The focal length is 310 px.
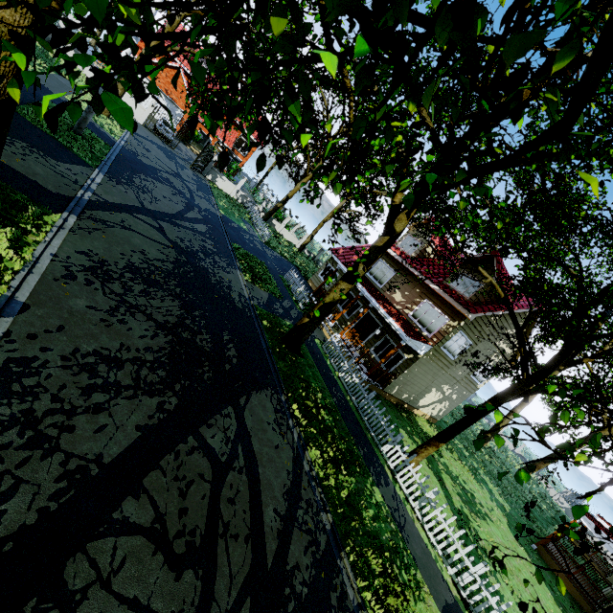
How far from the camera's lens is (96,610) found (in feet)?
11.0

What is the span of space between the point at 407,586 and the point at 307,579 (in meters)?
3.31

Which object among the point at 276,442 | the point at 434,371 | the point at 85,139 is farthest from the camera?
the point at 434,371

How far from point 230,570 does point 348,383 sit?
975cm

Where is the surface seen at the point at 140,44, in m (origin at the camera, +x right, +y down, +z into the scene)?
(-17.86, -28.15, 32.94)

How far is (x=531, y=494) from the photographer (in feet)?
93.7

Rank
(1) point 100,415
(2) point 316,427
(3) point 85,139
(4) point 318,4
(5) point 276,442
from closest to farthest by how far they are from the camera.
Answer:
(4) point 318,4
(1) point 100,415
(5) point 276,442
(2) point 316,427
(3) point 85,139

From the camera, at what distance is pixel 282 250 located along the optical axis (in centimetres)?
2788

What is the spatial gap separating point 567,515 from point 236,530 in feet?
175

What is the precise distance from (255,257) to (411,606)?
667 inches

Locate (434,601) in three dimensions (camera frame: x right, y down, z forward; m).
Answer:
(3.10, 7.16, 7.42)

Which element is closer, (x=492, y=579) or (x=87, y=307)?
(x=87, y=307)

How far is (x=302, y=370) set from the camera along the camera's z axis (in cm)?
1209

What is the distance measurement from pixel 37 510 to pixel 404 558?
8.17 metres

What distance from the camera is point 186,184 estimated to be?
70.9 ft

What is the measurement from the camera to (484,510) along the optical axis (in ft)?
50.2

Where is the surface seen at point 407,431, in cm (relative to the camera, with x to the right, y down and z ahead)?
(518, 641, 1571)

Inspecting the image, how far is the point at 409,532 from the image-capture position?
8914mm

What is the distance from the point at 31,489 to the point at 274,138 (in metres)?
4.87

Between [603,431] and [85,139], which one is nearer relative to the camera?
[85,139]

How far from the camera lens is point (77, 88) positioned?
7.36 feet

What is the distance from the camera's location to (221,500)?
17.8 feet

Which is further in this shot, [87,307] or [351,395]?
[351,395]
